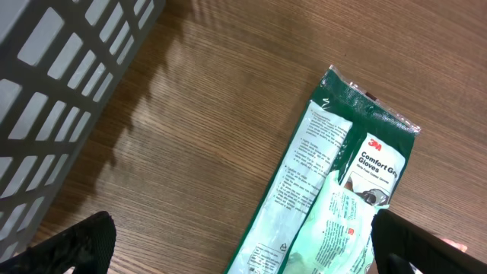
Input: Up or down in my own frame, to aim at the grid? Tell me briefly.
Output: Up from the camera's view.
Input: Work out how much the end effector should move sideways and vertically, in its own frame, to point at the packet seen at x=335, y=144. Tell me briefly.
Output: Shift 0.099 metres right and 0.050 metres down.
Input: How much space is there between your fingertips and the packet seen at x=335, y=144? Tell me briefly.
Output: 0.198 metres in a straight line.
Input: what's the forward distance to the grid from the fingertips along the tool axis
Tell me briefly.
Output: The grid is 0.073 metres ahead.
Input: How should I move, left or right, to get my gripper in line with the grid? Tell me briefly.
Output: That's left.
